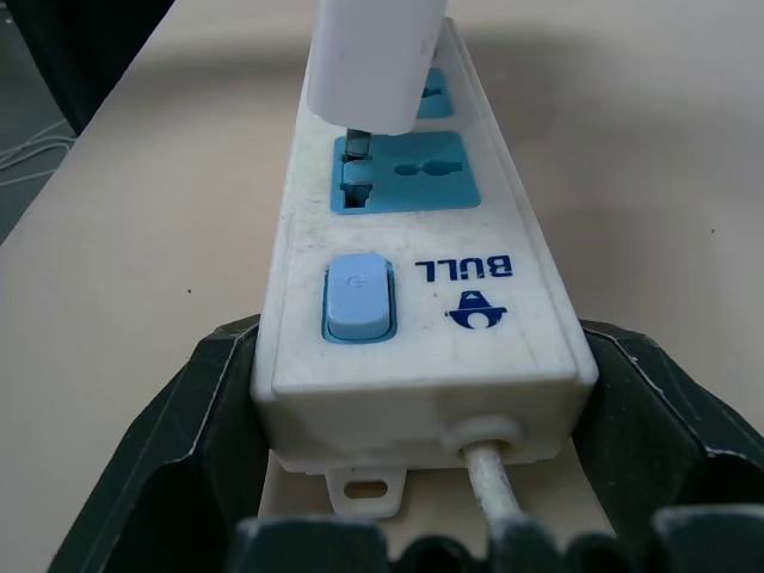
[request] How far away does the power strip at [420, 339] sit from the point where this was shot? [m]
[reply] 0.077 meters
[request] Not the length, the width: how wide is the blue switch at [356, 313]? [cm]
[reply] 1.1 centimeters
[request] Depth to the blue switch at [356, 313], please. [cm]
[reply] 7.7 centimeters
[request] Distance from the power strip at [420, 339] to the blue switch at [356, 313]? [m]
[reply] 0.011 meters
